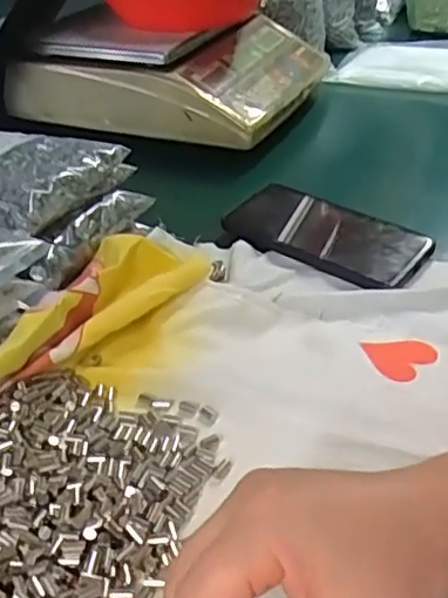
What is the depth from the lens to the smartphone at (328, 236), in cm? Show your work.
Edge pixels: (234, 208), (418, 271)
Actual span across the view ≈ 16.0 cm
Span in the image = sqrt((418 - 234)^2 + (271 - 208)^2) = 194 px
Focal length ≈ 650 px
Distance from the camera = focal length * actual span / span in the image = 650 * 16.0 / 194 = 53.6 cm
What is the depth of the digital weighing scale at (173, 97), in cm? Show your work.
Edge pixels: (10, 116), (325, 56)
Actual span across the view ≈ 40.3 cm
Span in the image = sqrt((325 - 10)^2 + (116 - 56)^2) = 321 px
Distance from the camera = focal length * actual span / span in the image = 650 * 40.3 / 321 = 81.6 cm
